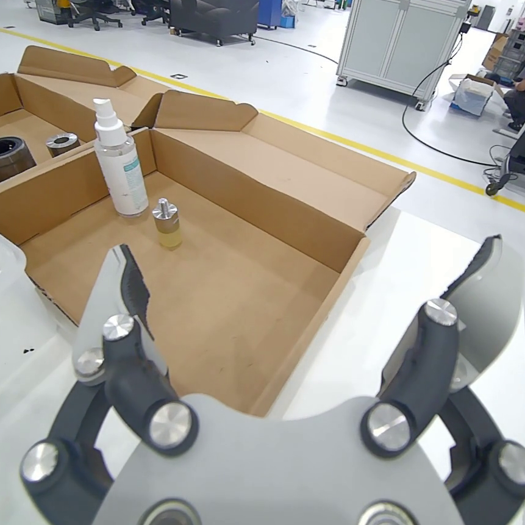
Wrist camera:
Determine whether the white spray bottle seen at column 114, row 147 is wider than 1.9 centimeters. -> Yep.
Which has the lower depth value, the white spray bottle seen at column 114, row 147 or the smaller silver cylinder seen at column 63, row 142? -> The white spray bottle.
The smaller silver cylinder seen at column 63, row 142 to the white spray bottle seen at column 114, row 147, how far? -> 14.2 centimeters.
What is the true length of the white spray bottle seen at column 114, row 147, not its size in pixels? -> 13.9 centimeters.
